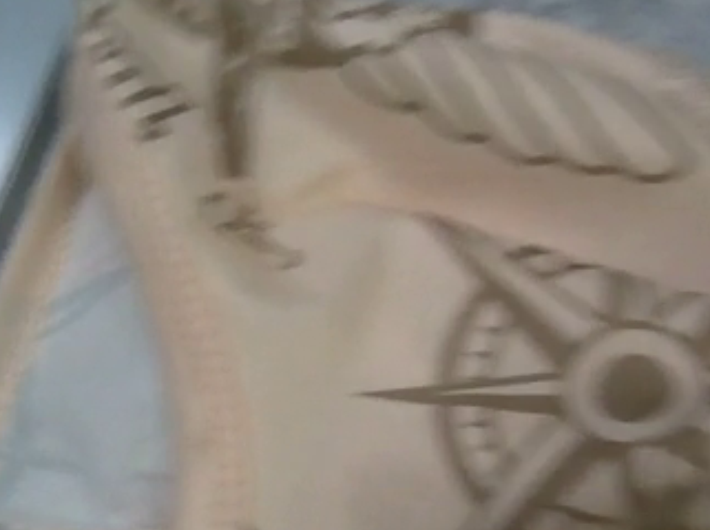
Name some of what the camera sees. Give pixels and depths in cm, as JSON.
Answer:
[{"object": "printed cloth", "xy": [627, 389], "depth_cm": 15.4}]

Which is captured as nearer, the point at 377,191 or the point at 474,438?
the point at 474,438

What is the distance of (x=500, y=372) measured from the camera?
0.164 metres

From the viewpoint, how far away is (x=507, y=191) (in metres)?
0.179

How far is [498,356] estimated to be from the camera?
0.545 feet

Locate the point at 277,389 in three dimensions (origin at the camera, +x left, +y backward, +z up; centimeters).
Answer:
(1.5, -16.6, -2.4)

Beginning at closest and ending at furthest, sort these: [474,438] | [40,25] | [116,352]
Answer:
[474,438], [116,352], [40,25]

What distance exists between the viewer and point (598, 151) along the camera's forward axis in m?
0.174

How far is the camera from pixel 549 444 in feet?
0.503

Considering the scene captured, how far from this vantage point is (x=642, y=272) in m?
0.167

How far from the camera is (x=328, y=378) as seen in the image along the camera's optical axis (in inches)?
6.54

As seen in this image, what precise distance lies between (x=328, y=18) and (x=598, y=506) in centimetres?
10.9

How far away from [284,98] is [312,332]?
49 millimetres

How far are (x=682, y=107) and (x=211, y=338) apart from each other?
110 mm

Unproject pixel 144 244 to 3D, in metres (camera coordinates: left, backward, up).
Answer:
(0.039, -0.170, 0.004)

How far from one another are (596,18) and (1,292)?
15.4 cm

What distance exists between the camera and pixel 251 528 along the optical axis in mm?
158

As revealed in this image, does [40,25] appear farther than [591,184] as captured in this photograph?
Yes
